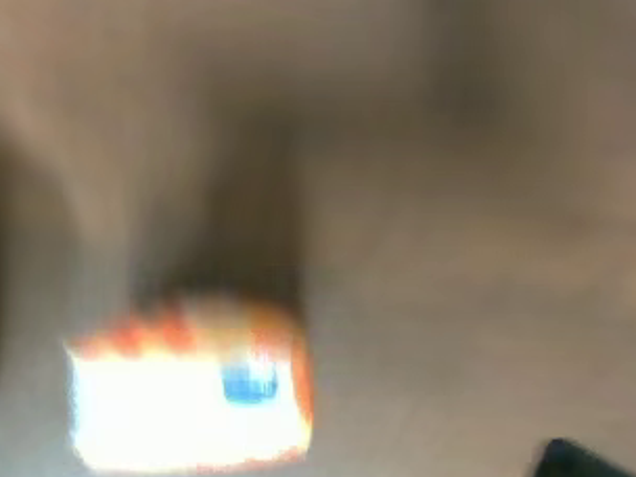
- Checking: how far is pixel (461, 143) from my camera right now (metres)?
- 0.228 metres
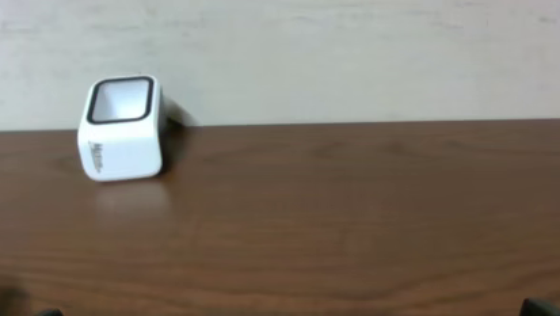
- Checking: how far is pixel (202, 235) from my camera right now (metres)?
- 0.405 metres
